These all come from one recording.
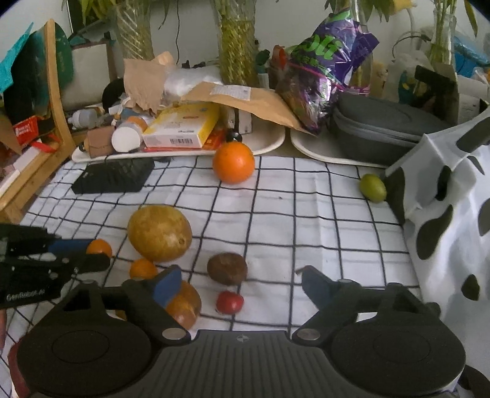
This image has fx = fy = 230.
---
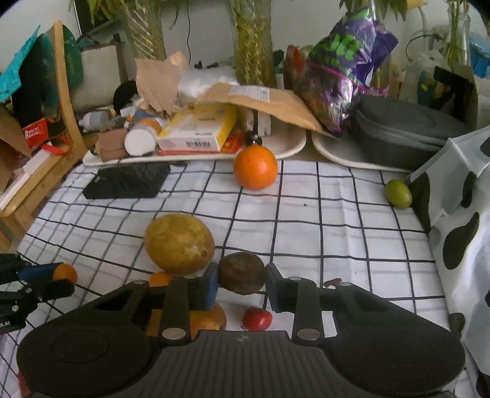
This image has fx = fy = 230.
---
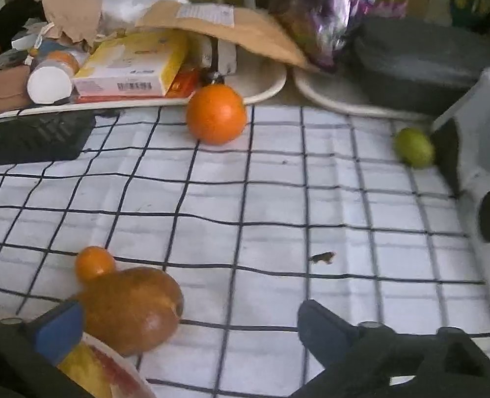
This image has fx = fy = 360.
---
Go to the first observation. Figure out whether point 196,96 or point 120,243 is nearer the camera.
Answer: point 120,243
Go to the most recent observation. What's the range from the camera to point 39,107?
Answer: 35.6 centimetres
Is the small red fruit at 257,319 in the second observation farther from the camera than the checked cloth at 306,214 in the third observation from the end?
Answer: no
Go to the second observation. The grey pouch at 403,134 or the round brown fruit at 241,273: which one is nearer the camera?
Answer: the round brown fruit
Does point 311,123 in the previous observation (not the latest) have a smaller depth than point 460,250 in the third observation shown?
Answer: no
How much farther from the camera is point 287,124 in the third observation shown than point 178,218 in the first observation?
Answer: 13.2 centimetres
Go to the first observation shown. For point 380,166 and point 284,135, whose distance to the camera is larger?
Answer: point 284,135
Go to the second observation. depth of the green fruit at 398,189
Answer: 21.7 centimetres
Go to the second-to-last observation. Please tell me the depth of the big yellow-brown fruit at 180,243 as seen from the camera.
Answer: 17.7 centimetres
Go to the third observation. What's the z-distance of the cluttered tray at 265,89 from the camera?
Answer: 36.1 centimetres
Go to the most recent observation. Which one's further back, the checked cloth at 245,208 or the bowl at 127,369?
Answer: the checked cloth
